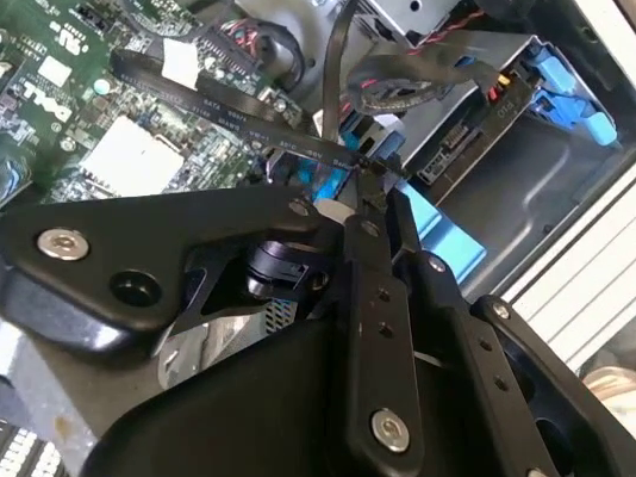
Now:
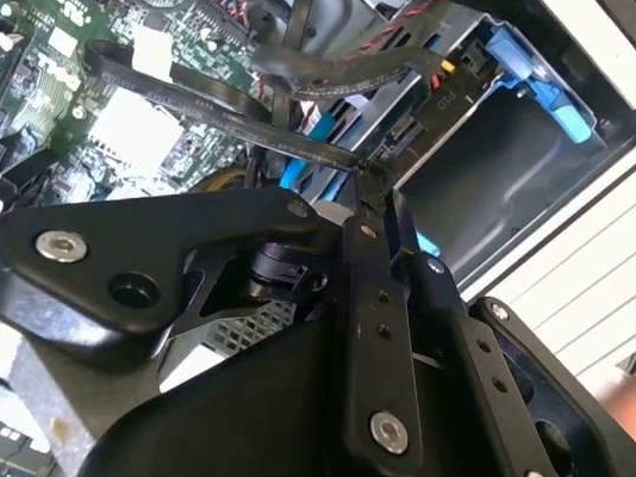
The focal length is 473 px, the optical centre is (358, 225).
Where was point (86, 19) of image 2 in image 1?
[83, 48]
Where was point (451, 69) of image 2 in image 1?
[507, 83]
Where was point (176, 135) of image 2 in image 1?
[176, 165]
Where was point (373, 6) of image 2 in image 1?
[403, 33]
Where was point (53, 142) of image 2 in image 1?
[34, 177]
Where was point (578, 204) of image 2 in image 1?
[608, 198]
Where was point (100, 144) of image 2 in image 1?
[92, 176]
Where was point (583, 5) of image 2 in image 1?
[619, 27]
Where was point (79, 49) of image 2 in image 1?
[72, 78]
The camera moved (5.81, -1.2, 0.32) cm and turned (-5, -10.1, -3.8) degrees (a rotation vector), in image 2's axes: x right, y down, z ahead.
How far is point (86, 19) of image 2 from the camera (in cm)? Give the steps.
Match in image 1: (83, 48)
Lens distortion: small
With the camera's turn undone = (83, 48) rotated by (5, 10.1, 3.8) degrees = (190, 1)
Parallax in x = 190 - 86 = 104 px
Pixels from centre = 190 - 358 = -168 px
Depth = (focal length * move right - pixels from centre * move ahead) / parallax = (473 * 5.81 - (-168) * 0.32) / 104 = (2748.13 - (-53.76)) / 104 = 2801.89 / 104 = 26.9 cm
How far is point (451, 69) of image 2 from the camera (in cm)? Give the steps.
Match in image 1: (507, 83)
Lens distortion: small
With the camera's turn undone = (507, 83) rotated by (5, 10.1, 3.8) degrees = (624, 38)
Parallax in x = 624 - 451 = 173 px
Pixels from centre = 624 - 358 = 266 px
Depth = (focal length * move right - pixels from centre * move ahead) / parallax = (473 * 5.81 - 266 * 0.32) / 173 = (2748.13 - 85.12) / 173 = 2663.01 / 173 = 15.4 cm
